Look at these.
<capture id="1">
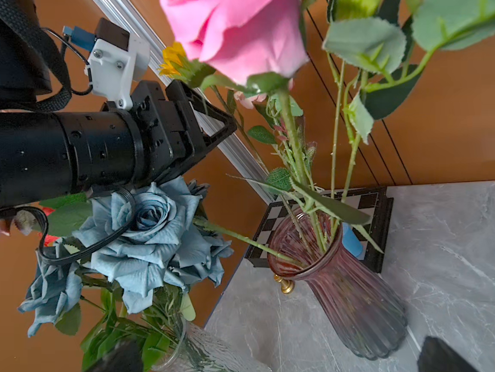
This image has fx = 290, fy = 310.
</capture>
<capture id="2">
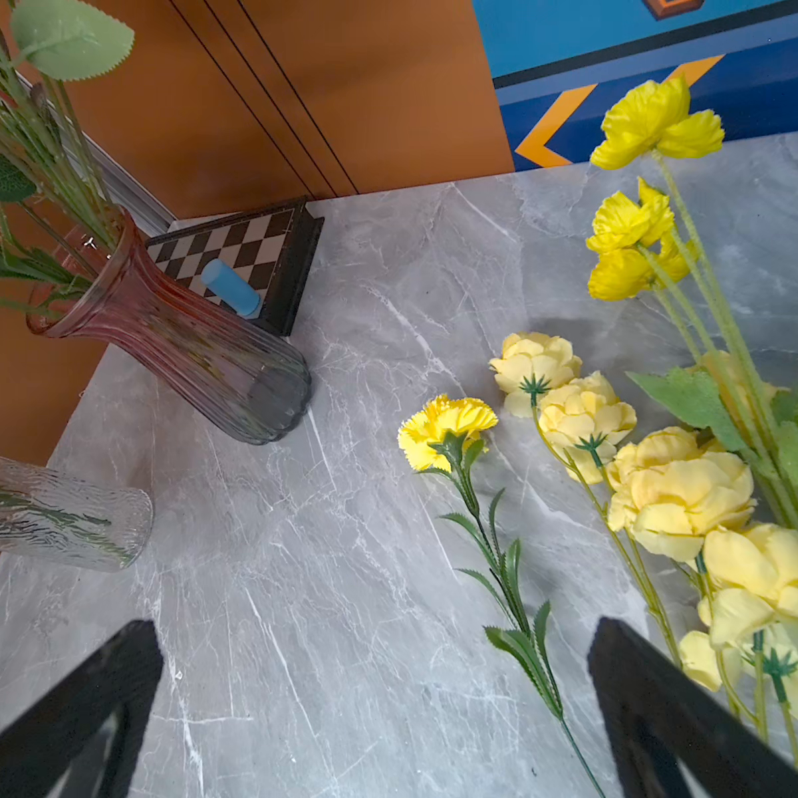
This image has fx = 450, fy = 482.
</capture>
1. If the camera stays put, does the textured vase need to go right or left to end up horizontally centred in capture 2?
right
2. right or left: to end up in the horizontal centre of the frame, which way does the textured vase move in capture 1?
left
